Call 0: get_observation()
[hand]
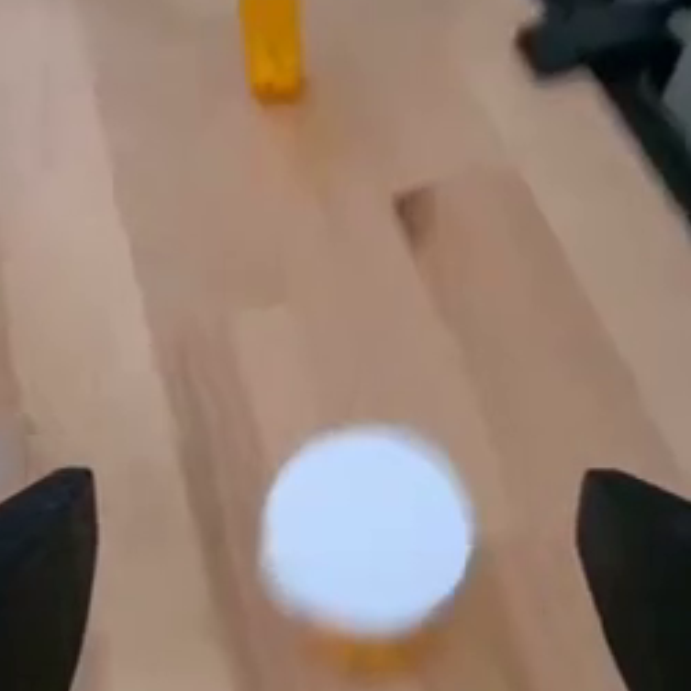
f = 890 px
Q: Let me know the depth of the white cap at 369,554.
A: 18.3 centimeters
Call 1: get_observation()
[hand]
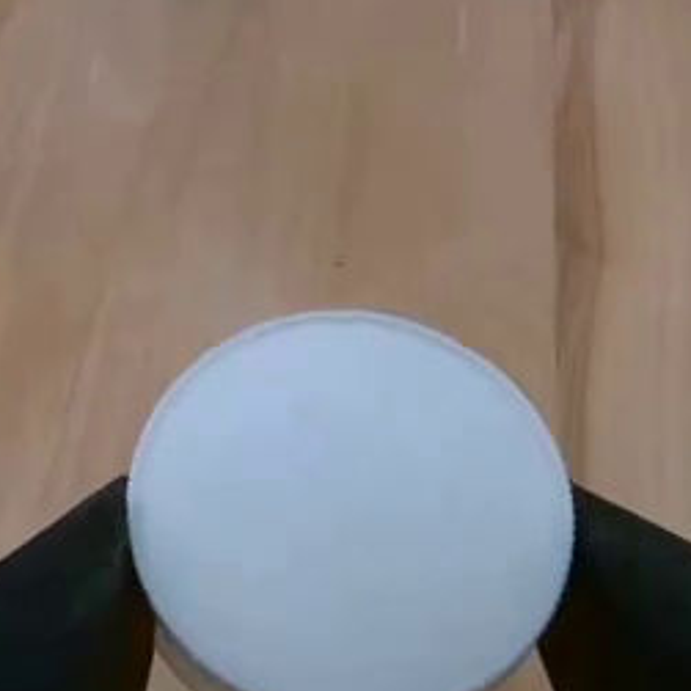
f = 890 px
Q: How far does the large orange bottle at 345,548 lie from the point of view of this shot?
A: 8.6 centimeters
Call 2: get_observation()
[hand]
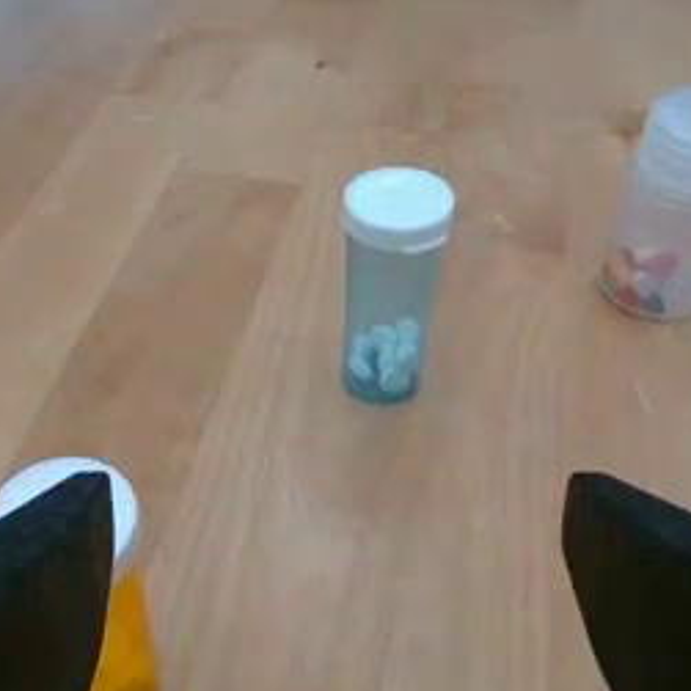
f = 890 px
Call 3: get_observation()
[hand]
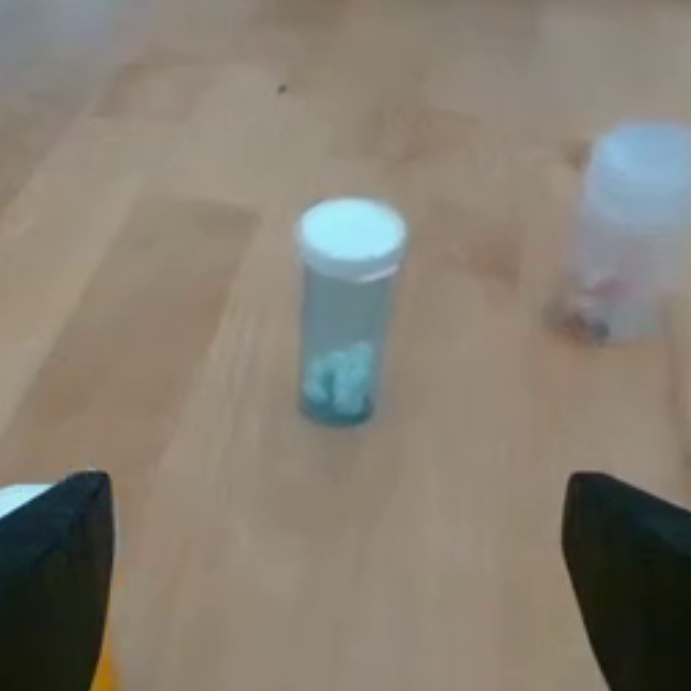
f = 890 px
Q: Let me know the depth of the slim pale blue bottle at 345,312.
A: 22.5 centimeters
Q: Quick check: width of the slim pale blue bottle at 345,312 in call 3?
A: 2.2 centimeters
